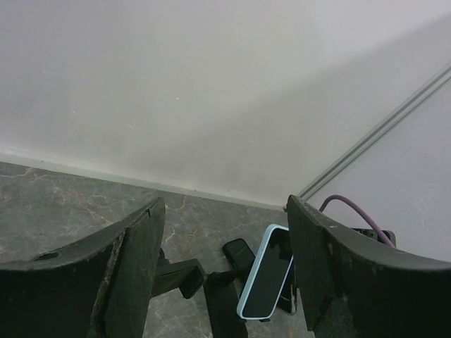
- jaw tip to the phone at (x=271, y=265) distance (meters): 0.316
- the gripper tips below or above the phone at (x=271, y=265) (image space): above
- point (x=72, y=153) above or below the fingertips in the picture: above
